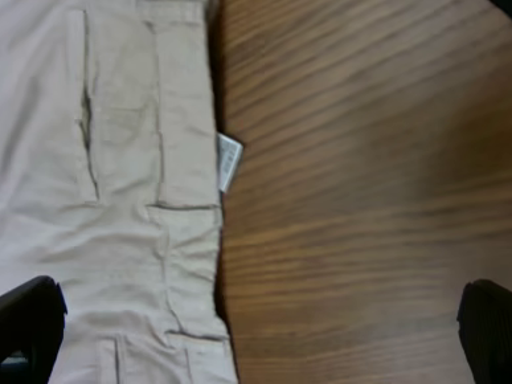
(1) If the gripper were to line up with the pale beige shorts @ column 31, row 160, would it shift left or right?
Solution: left
(2) How far is the pale beige shorts from me, looking through this camera? No need to be exact. Say it as you would aloud.
Solution: fourteen inches
